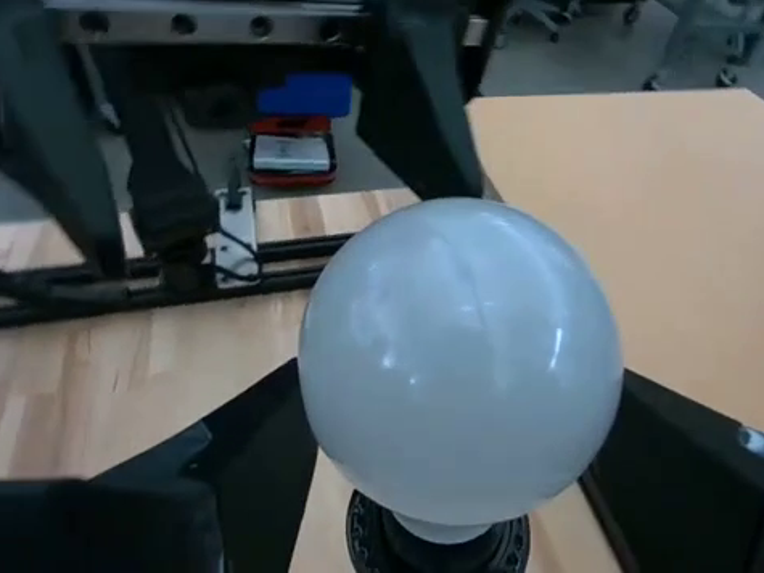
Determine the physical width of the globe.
Something like 5.5 cm.

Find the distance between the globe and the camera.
I'd estimate 7.8 cm.

